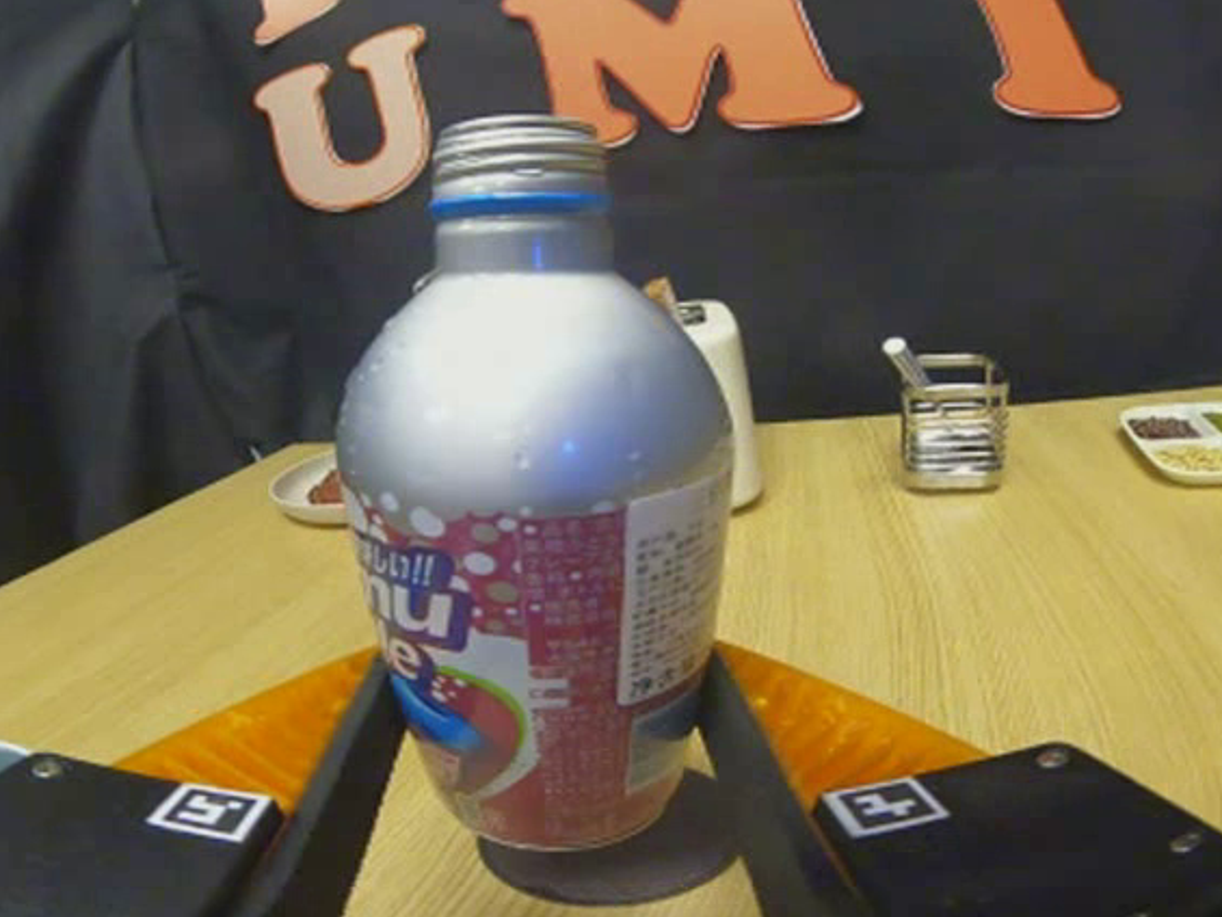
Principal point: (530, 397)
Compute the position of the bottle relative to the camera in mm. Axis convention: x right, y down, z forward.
(0, 19, 97)
